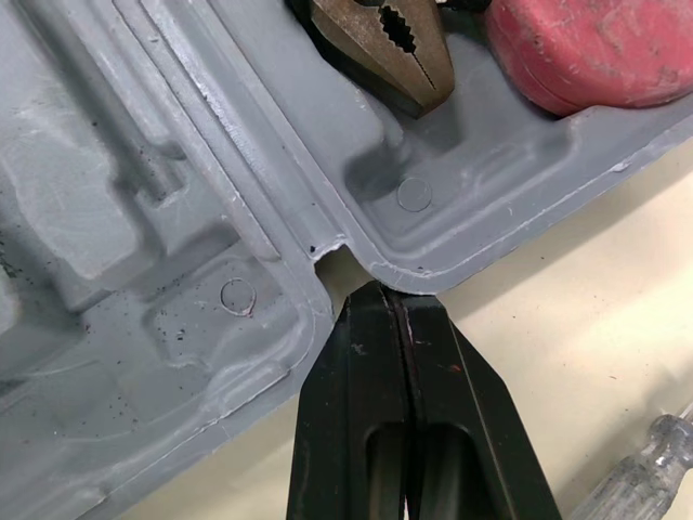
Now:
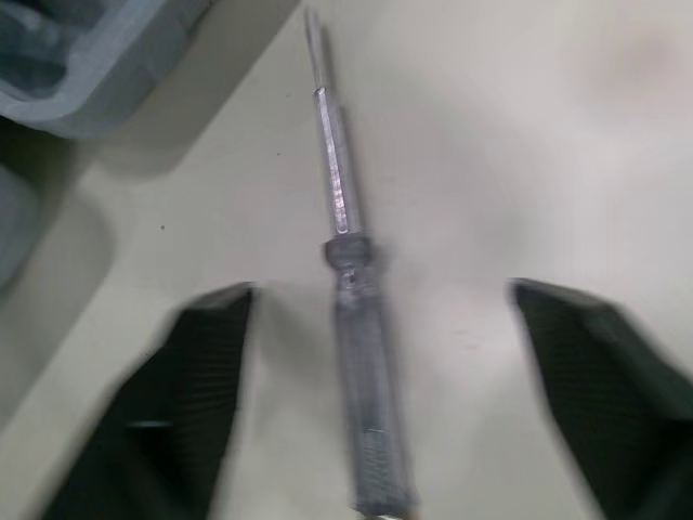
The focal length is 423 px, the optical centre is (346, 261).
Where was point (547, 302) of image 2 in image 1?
on the gripper
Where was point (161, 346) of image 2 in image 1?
on the gripper
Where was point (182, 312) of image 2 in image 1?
on the gripper
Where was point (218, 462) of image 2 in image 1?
on the gripper
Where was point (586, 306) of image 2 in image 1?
on the gripper
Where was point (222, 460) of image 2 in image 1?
on the gripper
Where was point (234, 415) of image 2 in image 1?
on the gripper
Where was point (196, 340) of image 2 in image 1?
on the gripper
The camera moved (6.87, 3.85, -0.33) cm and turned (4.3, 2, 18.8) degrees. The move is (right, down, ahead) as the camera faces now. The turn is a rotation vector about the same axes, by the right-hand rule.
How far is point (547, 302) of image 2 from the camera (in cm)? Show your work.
Same point in image 1: it moves with the camera, so can't triangulate
Estimated depth: about 8.5 cm
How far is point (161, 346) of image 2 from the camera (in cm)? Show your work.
Same point in image 1: it moves with the camera, so can't triangulate
Estimated depth: about 6.9 cm
